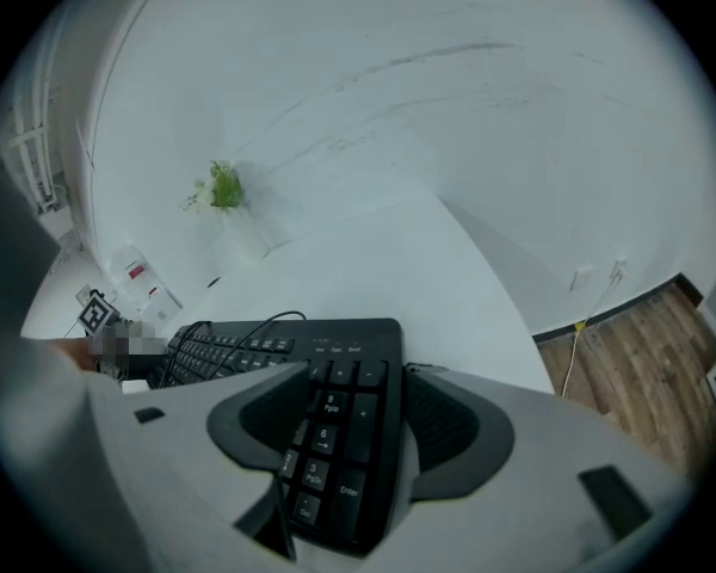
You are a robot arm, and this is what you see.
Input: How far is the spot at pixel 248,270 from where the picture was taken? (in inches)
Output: Around 20.0in.
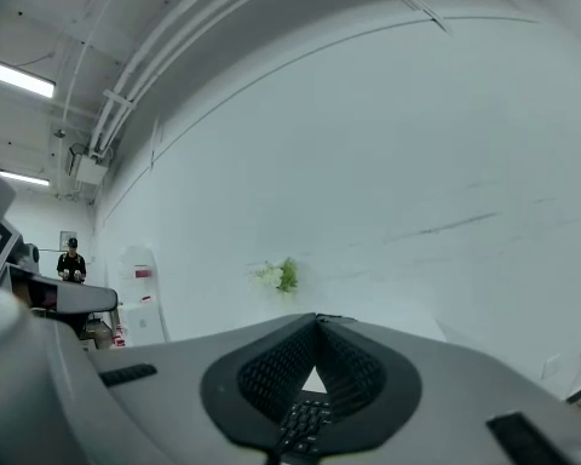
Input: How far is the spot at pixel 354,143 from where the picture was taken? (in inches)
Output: Around 26.1in.
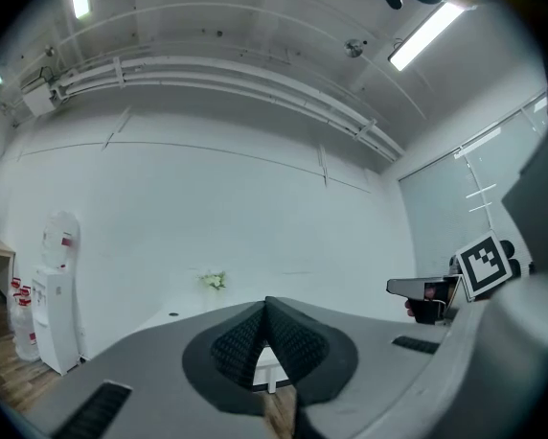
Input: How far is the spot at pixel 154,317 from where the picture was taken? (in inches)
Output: Around 25.3in.
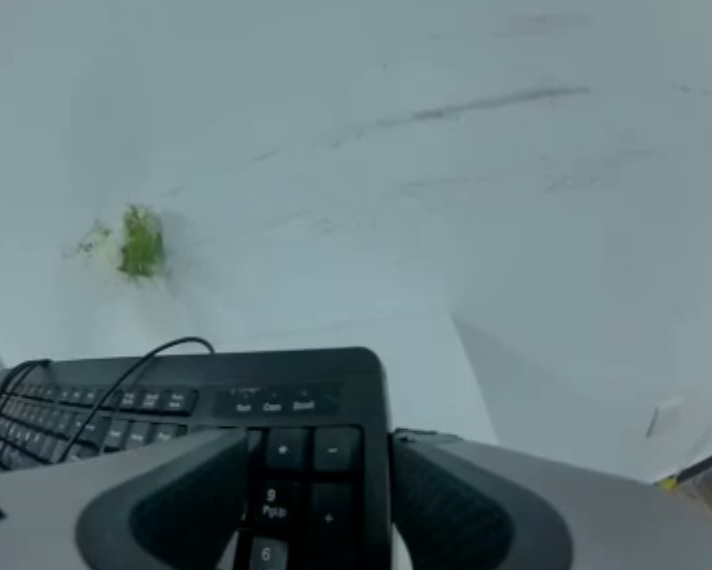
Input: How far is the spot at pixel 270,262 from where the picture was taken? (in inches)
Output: Around 19.9in.
